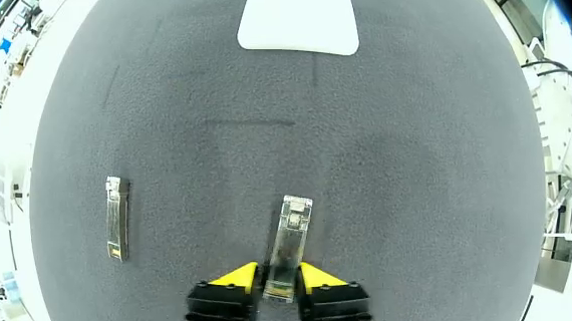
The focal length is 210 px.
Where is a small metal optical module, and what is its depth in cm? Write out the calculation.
Pixel: (286, 242)
Opposite edges: (274, 245), (303, 251)
Size in the image = √((303 − 274)² + (251 − 245)²) = 30 px
Actual size ≈ 1.5 cm
Depth = focal length × actual size / size in the image = 210 × 1.5 / 30 = 10.5 cm
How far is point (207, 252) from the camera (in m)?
0.108
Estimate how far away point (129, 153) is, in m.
0.113
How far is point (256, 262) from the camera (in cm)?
10.7
